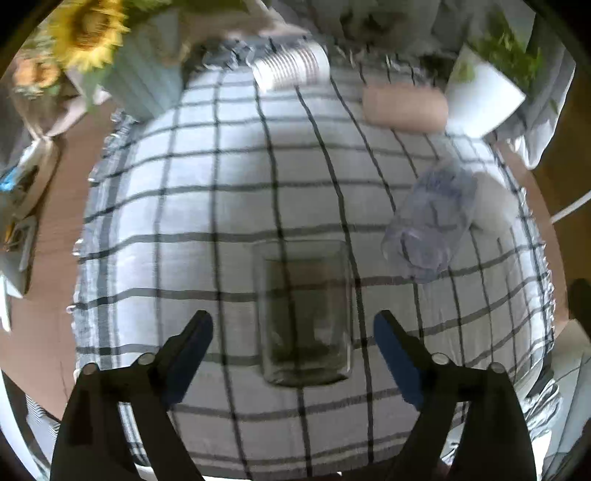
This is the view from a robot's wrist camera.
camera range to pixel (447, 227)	147 mm
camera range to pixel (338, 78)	290 mm
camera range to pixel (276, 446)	144 mm
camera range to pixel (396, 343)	81 mm
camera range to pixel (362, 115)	261 mm
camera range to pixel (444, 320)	185 mm
